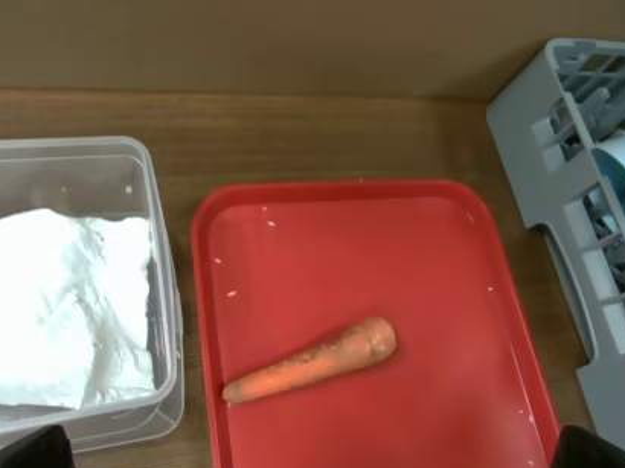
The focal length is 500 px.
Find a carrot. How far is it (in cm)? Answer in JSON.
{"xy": [365, 345], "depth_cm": 39.7}
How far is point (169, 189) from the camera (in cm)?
45.0
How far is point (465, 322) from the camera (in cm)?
46.8
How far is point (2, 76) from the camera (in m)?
0.437
